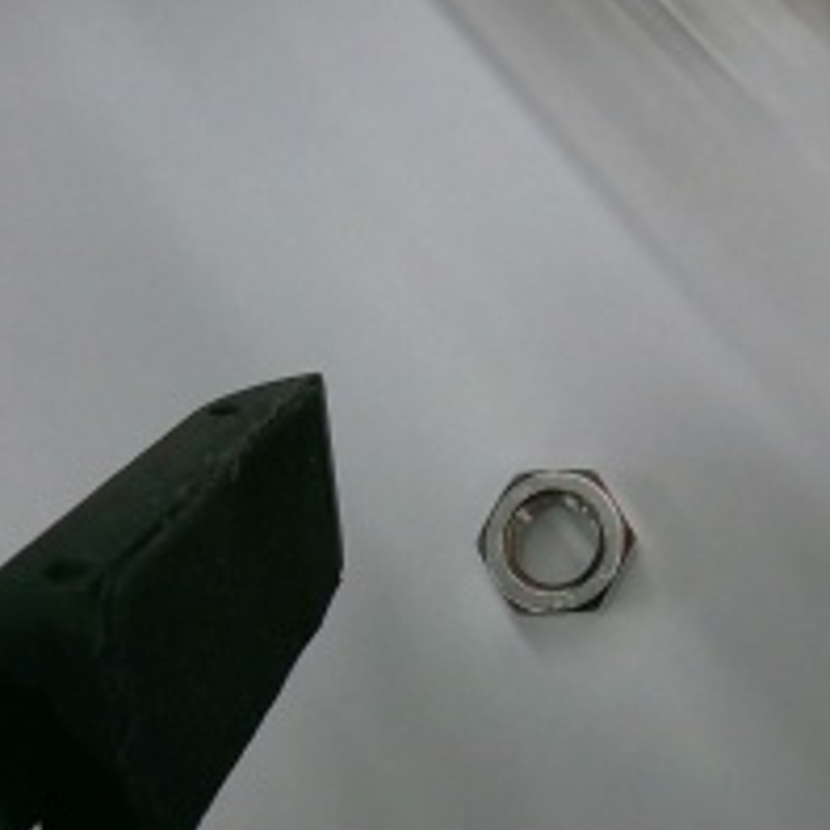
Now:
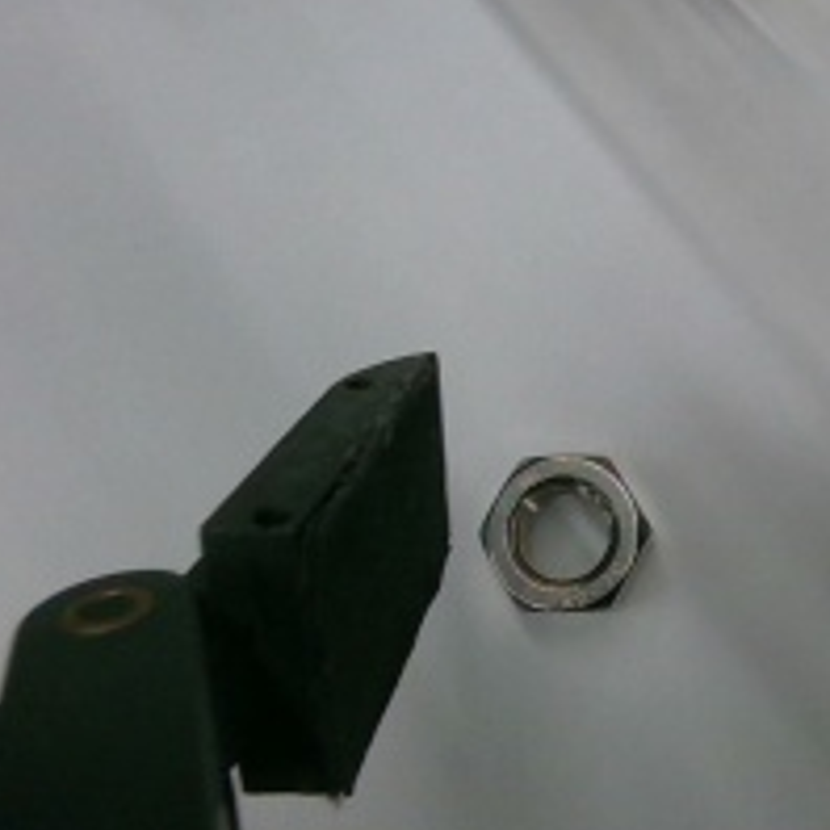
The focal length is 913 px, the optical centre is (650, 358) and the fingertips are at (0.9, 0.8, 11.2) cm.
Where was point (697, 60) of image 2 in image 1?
[674, 104]
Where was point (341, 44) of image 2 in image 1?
[337, 85]
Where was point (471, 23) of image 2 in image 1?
[460, 66]
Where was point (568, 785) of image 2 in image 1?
[557, 776]
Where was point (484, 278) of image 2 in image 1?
[477, 306]
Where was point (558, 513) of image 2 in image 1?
[549, 522]
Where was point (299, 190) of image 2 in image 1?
[299, 223]
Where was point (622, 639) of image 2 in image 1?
[611, 640]
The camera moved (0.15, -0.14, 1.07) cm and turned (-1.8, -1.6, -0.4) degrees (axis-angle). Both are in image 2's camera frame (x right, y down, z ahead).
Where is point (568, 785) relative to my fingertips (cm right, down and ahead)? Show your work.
Same point in image 1: (557, 776)
Lens distortion: small
Corrected for the turn = (557, 776) rotated by (1.8, 1.6, 0.4) degrees = (581, 740)
Parallax in y = 740 − 785 = -45 px
Pixels from centre = 740 − 358 = 382 px
Depth = (focal length × move down − pixels from centre × move ahead) / parallax = (913 × (-0.14) − 382 × 1.07) / (-45) = (-127.82 − 408.74) / (-45) = -536.56 / (-45) = 11.9 cm
Right of the camera = (x − centre x) × depth / focal length = (568 − 650) × 11.9 / 913 = -1.1 cm
Down from the camera = (y − centre y) × depth / focal length = (785 − 358) × 11.9 / 913 = 5.6 cm
From the fingertips = (right, down, depth) − fingertips = (-1.1, 5.6, 11.9) − (0.9, 0.8, 11.2) = (-2.0, 4.8, 0.7) cm
Between the fingers? no
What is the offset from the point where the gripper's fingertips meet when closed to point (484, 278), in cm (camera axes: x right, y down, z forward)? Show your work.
Same point in image 1: (477, 306)
Lens distortion: small
Corrected for the turn = (477, 306) rotated by (1.8, 1.6, 0.4) degrees = (503, 276)
Parallax in x = 503 − 484 = 19 px
Pixels from centre = 503 − 650 = -147 px
Depth = (focal length × move right − pixels from centre × move ahead) / parallax = (913 × 0.15 − (-147) × 1.07) / 19 = (136.95 − (-157.29)) / 19 = 294.24 / 19 = 15.5 cm
Right of the camera = (x − centre x) × depth / focal length = (484 − 650) × 15.5 / 913 = -2.8 cm
Down from the camera = (y − centre y) × depth / focal length = (278 − 358) × 15.5 / 913 = -1.4 cm
From the fingertips = (right, down, depth) − fingertips = (-2.8, -1.4, 15.5) − (0.9, 0.8, 11.2) = (-3.7, -2.2, 4.3) cm
Between the fingers? no
